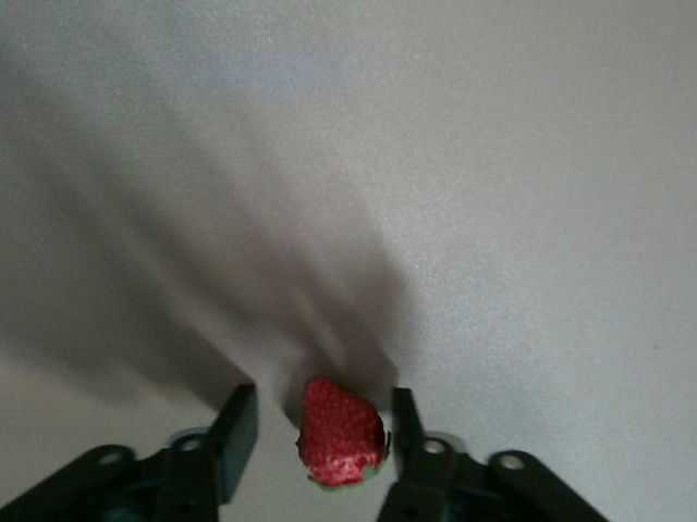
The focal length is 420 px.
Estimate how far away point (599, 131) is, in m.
0.137
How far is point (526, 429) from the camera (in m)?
0.169
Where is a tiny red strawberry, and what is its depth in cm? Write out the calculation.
Position in the image: (342, 433)
Endpoints: (338, 486), (350, 391)
Apparent span = √((350 - 338)² + (486 - 391)²) = 96 px
Real span ≈ 3.0 cm
Depth = focal length · real span / apparent span = 420 · 3.0 / 96 = 13.1 cm
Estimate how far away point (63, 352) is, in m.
0.138
